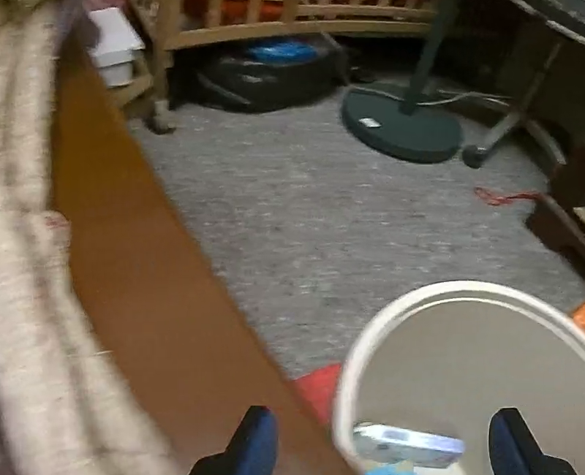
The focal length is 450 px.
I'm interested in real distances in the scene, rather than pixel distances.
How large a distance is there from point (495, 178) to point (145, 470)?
1.132 metres

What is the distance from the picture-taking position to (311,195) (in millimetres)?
928

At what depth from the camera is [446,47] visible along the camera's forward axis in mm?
1423

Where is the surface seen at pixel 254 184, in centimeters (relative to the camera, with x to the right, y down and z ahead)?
(-8.1, -11.0, 93.0)

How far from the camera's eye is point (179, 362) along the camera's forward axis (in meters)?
0.179

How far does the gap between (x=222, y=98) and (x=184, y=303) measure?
941 millimetres

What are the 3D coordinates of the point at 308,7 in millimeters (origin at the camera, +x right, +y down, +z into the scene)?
(13, -542, 966)

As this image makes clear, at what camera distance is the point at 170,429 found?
15.9cm

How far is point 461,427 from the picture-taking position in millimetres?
426

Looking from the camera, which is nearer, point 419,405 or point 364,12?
point 419,405

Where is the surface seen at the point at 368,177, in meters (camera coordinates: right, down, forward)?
(0.167, -0.136, 0.995)

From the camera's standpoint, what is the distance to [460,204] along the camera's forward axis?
0.982m

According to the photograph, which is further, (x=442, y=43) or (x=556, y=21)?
(x=442, y=43)

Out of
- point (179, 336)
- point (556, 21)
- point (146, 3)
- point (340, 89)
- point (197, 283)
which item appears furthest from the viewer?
point (340, 89)

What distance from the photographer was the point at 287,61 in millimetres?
1026

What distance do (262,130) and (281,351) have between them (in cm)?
57.0

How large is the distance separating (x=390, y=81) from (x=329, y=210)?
59.2 centimetres

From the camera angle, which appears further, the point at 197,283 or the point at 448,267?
the point at 448,267

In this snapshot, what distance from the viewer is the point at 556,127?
1130 mm

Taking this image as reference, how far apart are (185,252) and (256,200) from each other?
2.240 ft

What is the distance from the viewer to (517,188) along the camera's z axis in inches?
42.09

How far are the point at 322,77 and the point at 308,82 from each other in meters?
0.043

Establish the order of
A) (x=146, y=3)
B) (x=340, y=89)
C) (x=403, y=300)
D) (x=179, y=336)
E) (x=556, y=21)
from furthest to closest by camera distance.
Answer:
(x=340, y=89)
(x=146, y=3)
(x=556, y=21)
(x=403, y=300)
(x=179, y=336)
